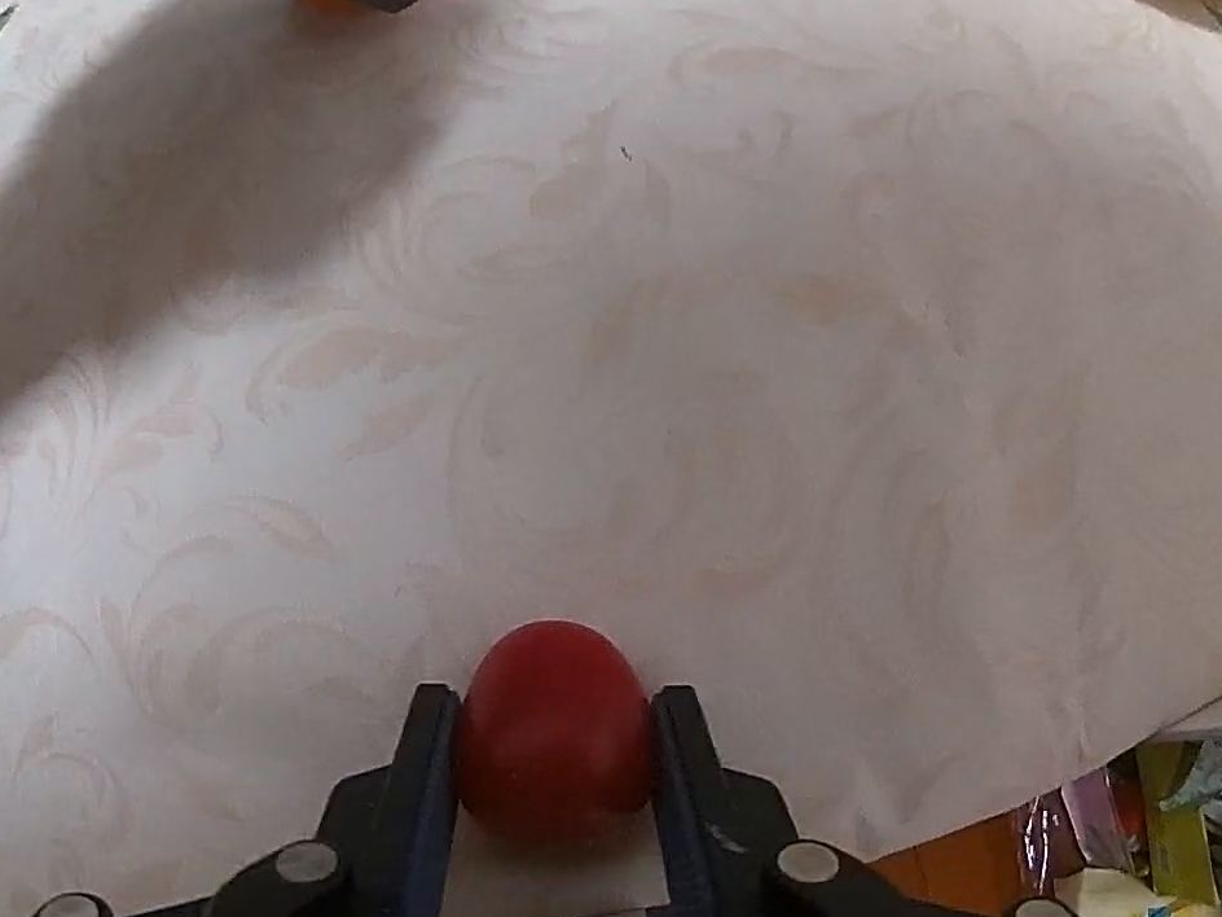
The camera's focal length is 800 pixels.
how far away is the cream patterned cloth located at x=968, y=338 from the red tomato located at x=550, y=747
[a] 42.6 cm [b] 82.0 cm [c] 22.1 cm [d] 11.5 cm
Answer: [d]
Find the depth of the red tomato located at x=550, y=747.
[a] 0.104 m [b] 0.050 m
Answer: [a]
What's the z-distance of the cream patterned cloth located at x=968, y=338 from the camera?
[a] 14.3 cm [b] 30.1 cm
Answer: [a]
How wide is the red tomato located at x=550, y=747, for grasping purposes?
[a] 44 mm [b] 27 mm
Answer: [b]
